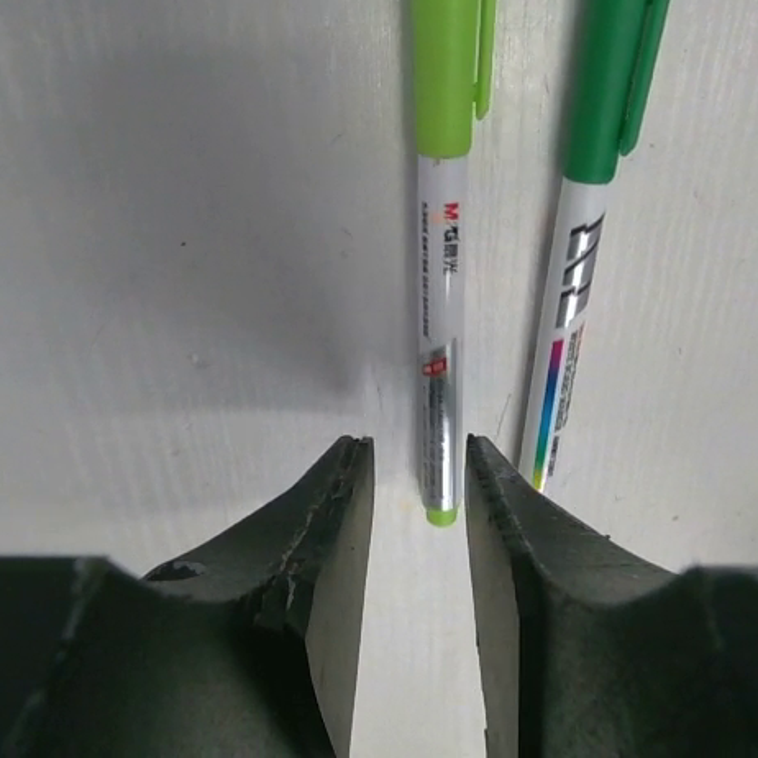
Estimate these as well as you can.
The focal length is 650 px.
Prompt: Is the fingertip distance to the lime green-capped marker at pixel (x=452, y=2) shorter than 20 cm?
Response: yes

